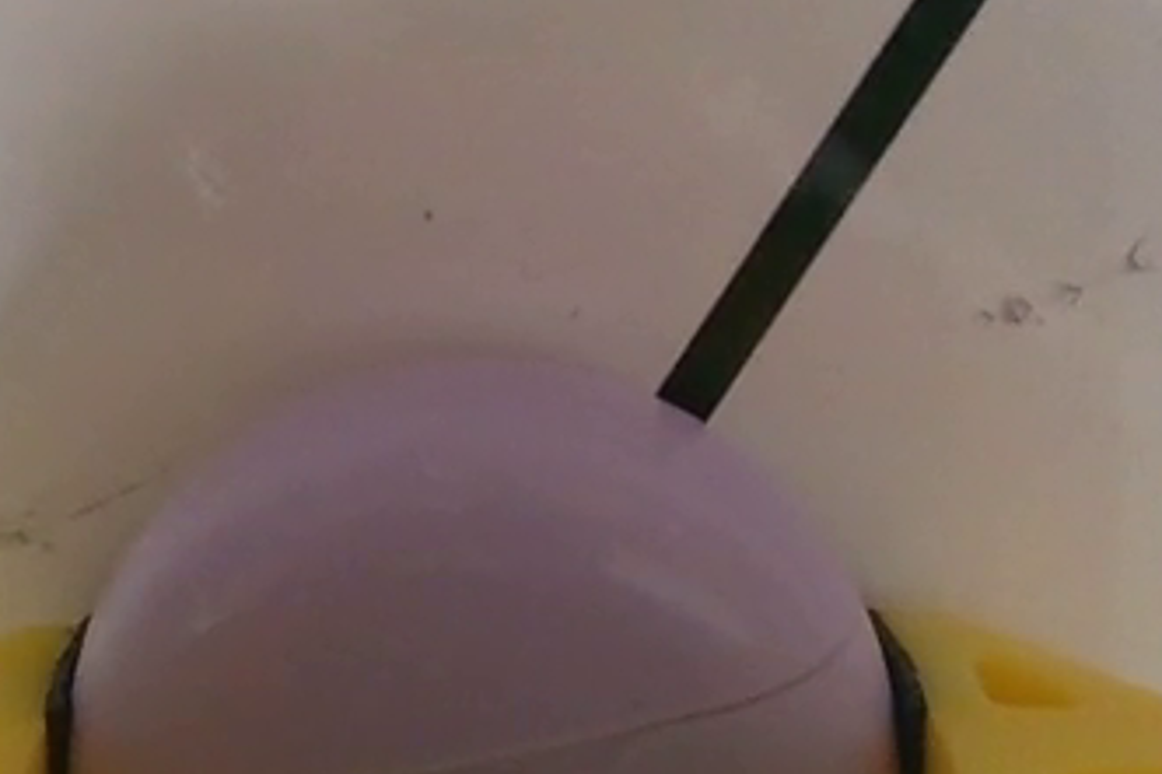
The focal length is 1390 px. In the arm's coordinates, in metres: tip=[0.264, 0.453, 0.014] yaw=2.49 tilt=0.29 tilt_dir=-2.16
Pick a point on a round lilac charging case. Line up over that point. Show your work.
Round lilac charging case: at (481, 695)
Spot straight below the gripper: (481, 710)
Gap right in the picture ≈ 0.001 m
Gap up in the picture ≈ 0.011 m
Picture right, in the arm's axes = (cos(yaw), sin(yaw)) = (cos(2.49), sin(2.49)) = (-0.795, 0.606)
Picture up, in the arm's axes = (-sin(yaw), cos(yaw)) = (-0.606, -0.795)
Move = gap right × picture right + gap up × picture up = 0.001 × (-0.795, 0.606) + 0.011 × (-0.606, -0.795) = (-0.007, -0.008) m
Goal = tip + move = (0.264, 0.453) + (-0.007, -0.008) = (0.257, 0.445) m
Distance to move = √((-0.007)² + (-0.008)²) = 0.011 m
Lined up to begin with (within 0.02 m)? 0.011 < 0.02, so yes
